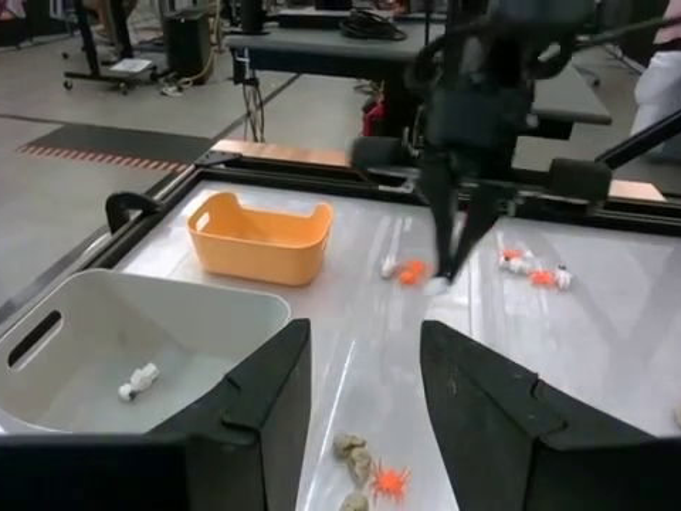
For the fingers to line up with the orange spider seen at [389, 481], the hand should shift 3cm right.
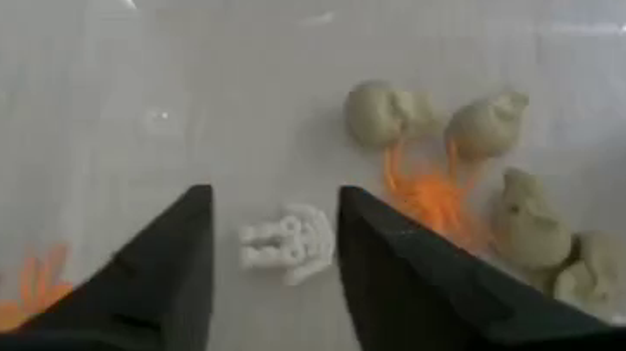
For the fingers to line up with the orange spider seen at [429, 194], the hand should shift 4cm right.
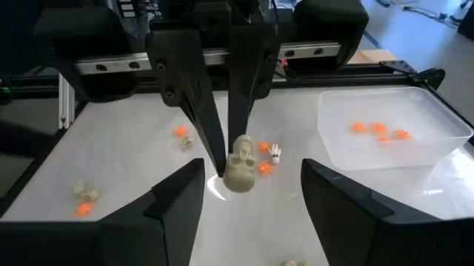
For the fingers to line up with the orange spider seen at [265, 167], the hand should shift 4cm right.
